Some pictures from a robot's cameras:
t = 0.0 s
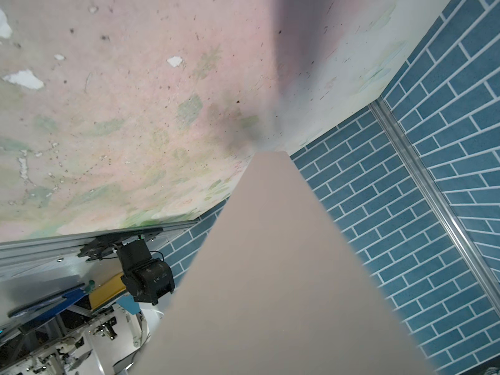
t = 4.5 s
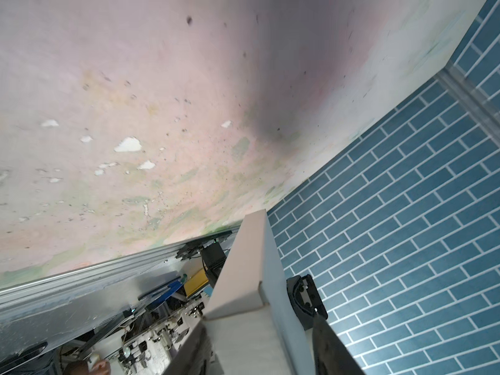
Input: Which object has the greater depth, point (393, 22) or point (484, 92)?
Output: point (484, 92)
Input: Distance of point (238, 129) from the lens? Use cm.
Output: 26.8
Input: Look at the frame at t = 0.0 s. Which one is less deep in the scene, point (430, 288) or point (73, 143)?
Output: point (73, 143)
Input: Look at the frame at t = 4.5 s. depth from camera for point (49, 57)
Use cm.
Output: 12.3
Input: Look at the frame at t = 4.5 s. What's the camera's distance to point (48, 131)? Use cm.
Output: 15.1
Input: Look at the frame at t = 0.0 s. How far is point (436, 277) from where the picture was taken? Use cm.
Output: 62.7
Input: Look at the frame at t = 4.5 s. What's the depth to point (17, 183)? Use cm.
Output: 16.7
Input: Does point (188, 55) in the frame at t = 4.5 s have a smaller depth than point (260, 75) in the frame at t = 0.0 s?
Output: Yes
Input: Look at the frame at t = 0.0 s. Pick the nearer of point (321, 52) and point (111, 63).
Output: point (111, 63)
